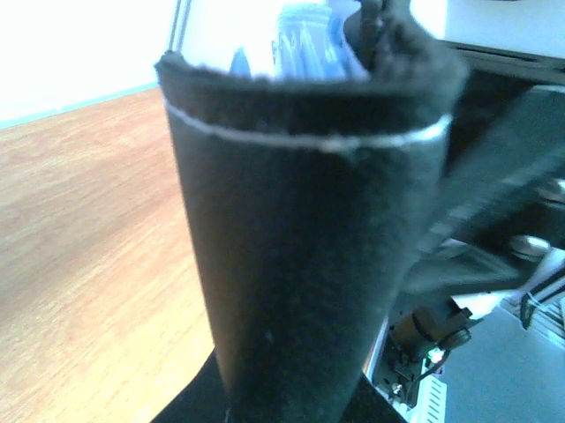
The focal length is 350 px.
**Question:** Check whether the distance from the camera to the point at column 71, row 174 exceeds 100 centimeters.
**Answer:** Nope.

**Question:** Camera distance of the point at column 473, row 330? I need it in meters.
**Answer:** 0.660 meters.

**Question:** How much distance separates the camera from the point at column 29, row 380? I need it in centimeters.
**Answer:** 35.0 centimeters.

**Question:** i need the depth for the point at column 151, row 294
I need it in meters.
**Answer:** 0.464 meters.

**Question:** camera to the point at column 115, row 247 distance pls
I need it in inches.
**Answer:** 19.4 inches.

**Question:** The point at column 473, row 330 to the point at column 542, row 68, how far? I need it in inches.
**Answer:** 26.8 inches.

